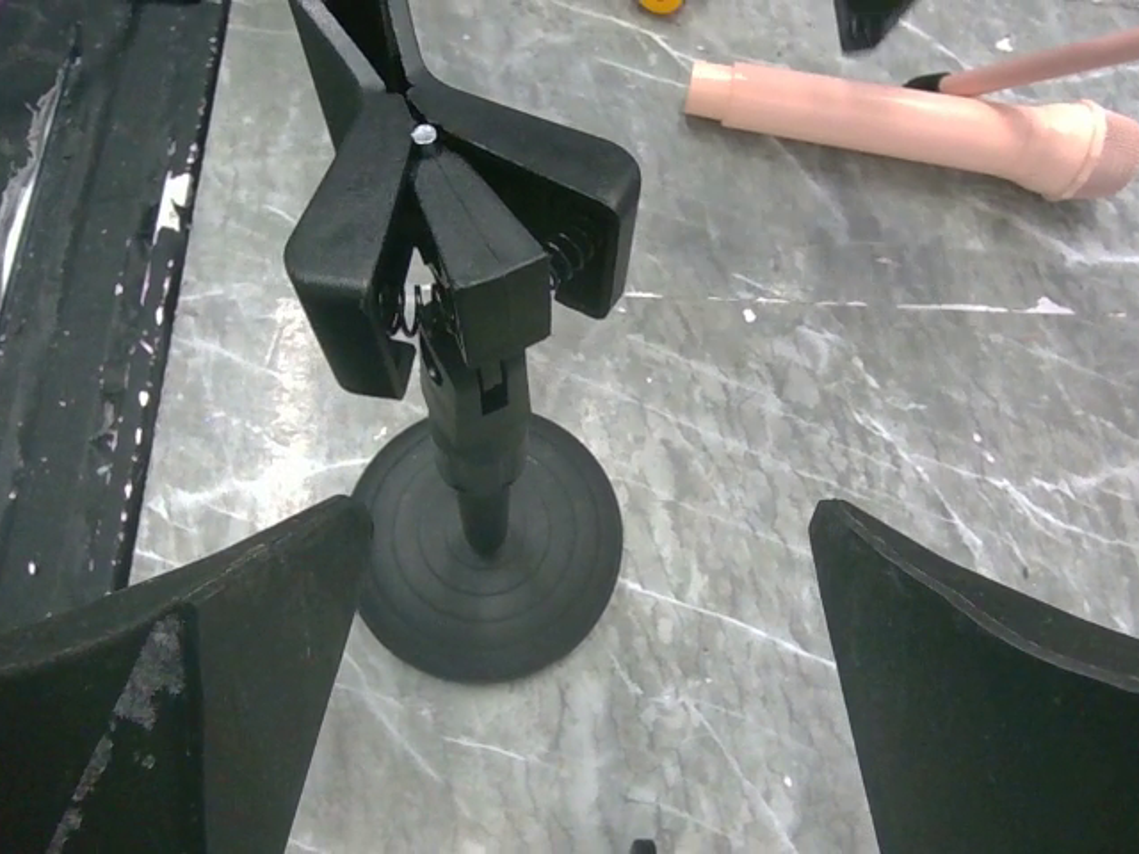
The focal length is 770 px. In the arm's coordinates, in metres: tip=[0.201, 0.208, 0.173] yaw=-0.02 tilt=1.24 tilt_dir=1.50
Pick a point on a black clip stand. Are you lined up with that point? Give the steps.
Black clip stand: at (460, 233)
Spot straight below the gripper: (540, 621)
Offset right in the image: about -0.023 m
Offset up in the image: about 0.026 m
Image right, in the arm's axes = (cos(yaw), sin(yaw)) = (cos(-0.02), sin(-0.02)) = (1.000, -0.020)
Image up, in the arm's axes = (-sin(yaw), cos(yaw)) = (0.020, 1.000)
Move = offset right * image right + offset up * image up = -0.023 * (1.000, -0.020) + 0.026 * (0.020, 1.000) = (-0.022, 0.026) m
Target = tip + move = (0.201, 0.208) + (-0.022, 0.026) = (0.179, 0.234) m
Length of the move = sqrt((-0.022)^2 + 0.026^2) = 0.034 m
Lined up (within 0.02 m)? 0.034 >= 0.02, so no
